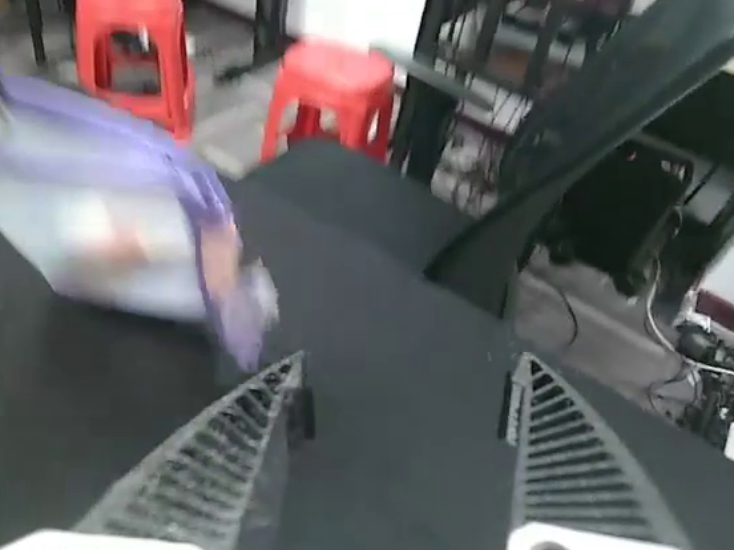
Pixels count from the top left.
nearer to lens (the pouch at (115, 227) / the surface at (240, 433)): surface at (240, 433)
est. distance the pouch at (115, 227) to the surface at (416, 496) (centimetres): 24
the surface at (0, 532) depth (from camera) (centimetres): 31
